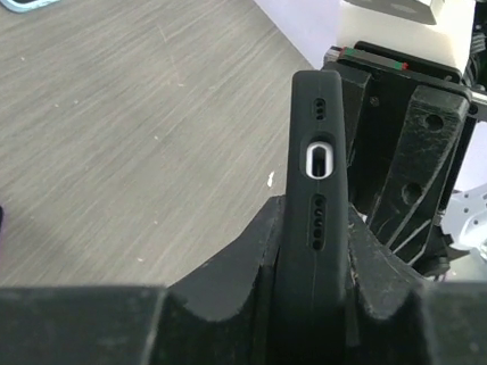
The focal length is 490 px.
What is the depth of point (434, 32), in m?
0.20
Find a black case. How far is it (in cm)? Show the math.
Location: (313, 250)
Opposite edges: (285, 214), (347, 218)
Apparent size = √((347 − 285)² + (218 − 214)²) = 62 px
True size ≈ 1.2 cm
Distance from the camera = focal length × true size ÷ apparent size = 490 × 1.2 ÷ 62 = 9.5 cm
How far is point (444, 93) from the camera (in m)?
0.21
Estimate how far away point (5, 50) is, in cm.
48.0
